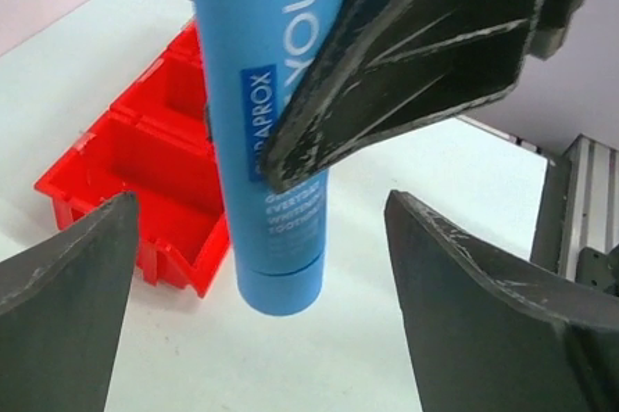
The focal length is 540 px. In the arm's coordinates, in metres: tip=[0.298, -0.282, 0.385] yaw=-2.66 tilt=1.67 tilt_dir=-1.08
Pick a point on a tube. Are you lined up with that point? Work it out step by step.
Tube: pixel (271, 42)
Spot straight below the gripper: (261, 193)
Gap right in the image ~ -0.003 m
Gap up in the image ~ 0.005 m
Image right, in the arm's axes = (cos(yaw), sin(yaw)) = (cos(-2.66), sin(-2.66)) = (-0.886, -0.463)
Image up, in the arm's axes = (-sin(yaw), cos(yaw)) = (0.463, -0.886)
Move = gap right * image right + gap up * image up = -0.003 * (-0.886, -0.463) + 0.005 * (0.463, -0.886) = (0.005, -0.003) m
Target = tip + move = (0.298, -0.282) + (0.005, -0.003) = (0.303, -0.285) m
Distance to move = sqrt(0.005**2 + (-0.003)**2) = 0.006 m
Lined up (within 0.02 m)? 0.006 < 0.02, so yes
